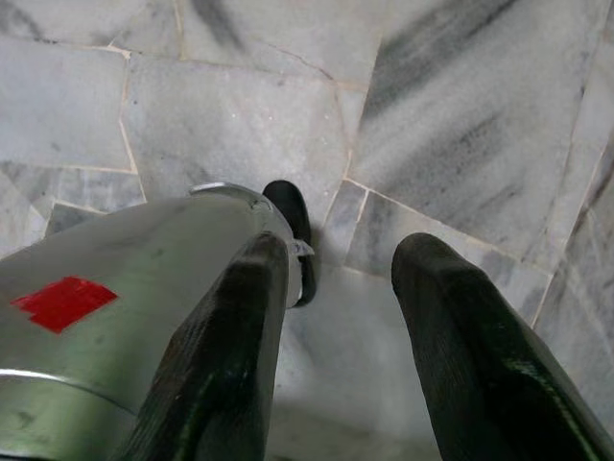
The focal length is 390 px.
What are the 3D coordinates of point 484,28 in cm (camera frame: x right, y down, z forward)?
(27.3, -30.5, 58.9)

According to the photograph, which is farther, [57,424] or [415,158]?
[415,158]

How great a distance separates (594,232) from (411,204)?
11.83 inches

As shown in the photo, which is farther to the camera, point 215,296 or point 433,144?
point 433,144

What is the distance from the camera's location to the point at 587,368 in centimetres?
63.2

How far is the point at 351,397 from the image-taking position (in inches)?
24.87

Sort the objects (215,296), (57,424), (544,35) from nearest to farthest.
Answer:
1. (215,296)
2. (57,424)
3. (544,35)

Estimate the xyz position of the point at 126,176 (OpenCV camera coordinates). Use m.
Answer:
(-0.295, -0.084, 0.633)

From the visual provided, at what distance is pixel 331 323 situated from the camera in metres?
0.625

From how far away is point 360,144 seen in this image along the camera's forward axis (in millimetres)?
608

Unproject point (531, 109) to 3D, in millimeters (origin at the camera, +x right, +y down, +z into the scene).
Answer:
(351, -184, 598)

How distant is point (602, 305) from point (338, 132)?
513mm

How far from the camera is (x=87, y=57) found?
2.052 ft

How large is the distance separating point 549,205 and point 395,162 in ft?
0.839

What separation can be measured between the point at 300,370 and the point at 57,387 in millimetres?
573

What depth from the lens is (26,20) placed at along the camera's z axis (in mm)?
630

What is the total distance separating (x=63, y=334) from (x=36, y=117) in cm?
68.7

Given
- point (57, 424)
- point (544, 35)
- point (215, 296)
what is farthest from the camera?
point (544, 35)

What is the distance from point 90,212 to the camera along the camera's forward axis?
64.1cm

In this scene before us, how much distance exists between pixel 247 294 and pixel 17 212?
0.751 m

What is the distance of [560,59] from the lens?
0.589m

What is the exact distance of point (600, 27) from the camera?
58.2cm

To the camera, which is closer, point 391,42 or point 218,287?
point 218,287
